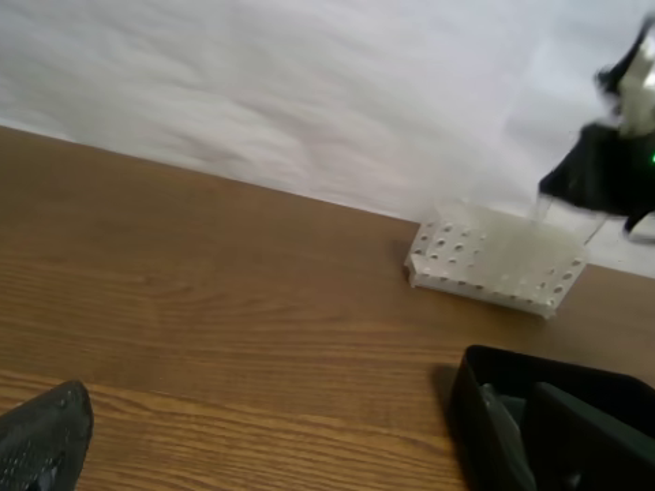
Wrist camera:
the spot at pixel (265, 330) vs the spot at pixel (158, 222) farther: spot at pixel (158, 222)
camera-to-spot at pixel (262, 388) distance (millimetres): 321
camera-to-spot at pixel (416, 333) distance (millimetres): 436
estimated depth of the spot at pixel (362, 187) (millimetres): 643
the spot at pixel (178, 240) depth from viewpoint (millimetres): 452
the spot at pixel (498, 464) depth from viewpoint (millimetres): 287
